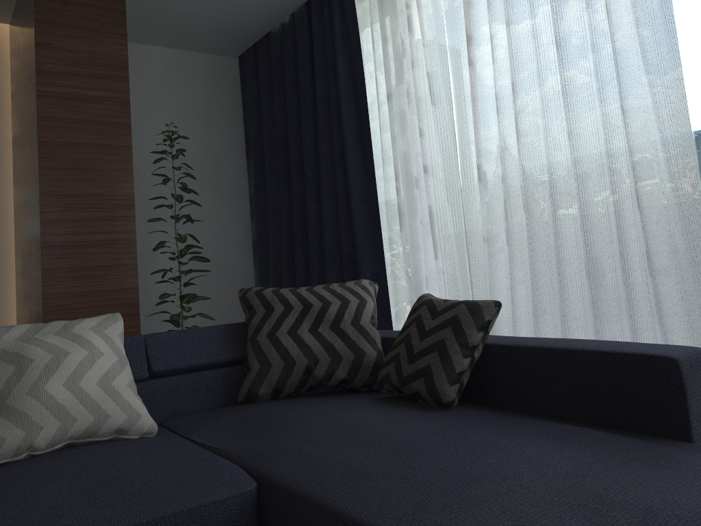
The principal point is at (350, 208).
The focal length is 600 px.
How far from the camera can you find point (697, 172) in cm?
206

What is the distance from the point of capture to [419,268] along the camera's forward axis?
326 cm

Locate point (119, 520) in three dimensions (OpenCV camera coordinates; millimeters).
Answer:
(-483, 652, 1264)

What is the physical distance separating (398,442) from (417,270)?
177 centimetres

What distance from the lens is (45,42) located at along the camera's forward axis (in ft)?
10.0

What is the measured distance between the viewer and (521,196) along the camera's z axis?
8.95ft

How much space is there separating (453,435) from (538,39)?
69.0 inches

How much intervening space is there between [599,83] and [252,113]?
9.40 ft

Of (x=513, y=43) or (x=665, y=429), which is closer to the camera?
(x=665, y=429)

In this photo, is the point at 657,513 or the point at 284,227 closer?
the point at 657,513

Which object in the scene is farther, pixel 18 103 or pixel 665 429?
pixel 18 103

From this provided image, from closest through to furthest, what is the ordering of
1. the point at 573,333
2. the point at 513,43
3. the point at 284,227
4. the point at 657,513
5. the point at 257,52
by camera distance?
the point at 657,513 → the point at 573,333 → the point at 513,43 → the point at 284,227 → the point at 257,52

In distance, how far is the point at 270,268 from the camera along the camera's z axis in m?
4.52

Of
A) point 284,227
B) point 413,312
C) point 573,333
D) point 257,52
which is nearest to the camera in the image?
point 413,312

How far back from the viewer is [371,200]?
3488 mm

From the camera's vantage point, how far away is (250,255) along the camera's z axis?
469 cm

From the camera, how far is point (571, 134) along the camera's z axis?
242cm

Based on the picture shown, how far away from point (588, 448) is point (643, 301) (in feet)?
3.34

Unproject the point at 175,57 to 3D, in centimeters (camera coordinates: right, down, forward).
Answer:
(-132, -114, 456)

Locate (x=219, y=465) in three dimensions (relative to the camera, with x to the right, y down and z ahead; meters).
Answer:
(-0.34, 0.66, 1.56)

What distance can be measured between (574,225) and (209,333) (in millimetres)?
1549

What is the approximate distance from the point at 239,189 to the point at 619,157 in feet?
10.0

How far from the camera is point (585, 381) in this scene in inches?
66.7
